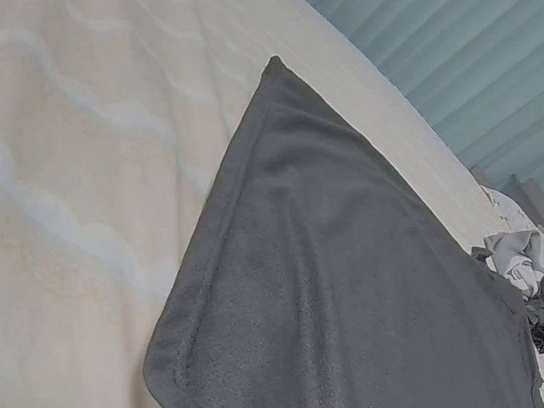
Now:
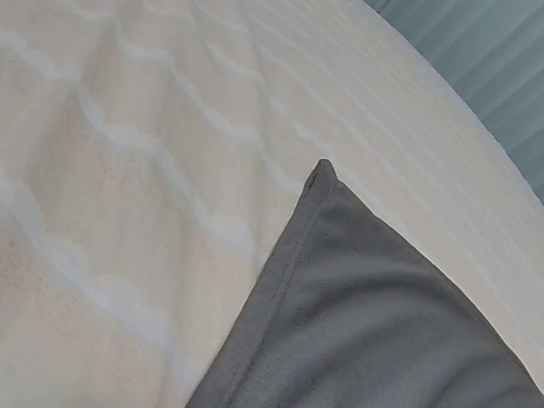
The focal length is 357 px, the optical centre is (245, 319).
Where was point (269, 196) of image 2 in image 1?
[230, 84]
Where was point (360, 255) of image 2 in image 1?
[311, 130]
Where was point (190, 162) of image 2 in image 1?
[167, 52]
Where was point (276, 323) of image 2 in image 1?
[262, 158]
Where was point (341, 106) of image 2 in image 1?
[263, 37]
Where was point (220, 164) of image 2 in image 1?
[188, 57]
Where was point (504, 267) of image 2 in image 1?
[417, 170]
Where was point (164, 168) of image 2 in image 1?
[151, 51]
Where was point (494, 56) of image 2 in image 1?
[384, 9]
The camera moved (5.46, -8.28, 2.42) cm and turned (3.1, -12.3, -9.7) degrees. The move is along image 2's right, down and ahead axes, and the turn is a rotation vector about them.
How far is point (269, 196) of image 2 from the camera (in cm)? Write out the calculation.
Match in image 1: (230, 84)
Lens distortion: too large to triangulate
Estimated depth ≈ 22.1 cm
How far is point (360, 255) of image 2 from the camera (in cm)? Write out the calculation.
Match in image 1: (311, 130)
Lens distortion: too large to triangulate
Estimated depth ≈ 23.5 cm
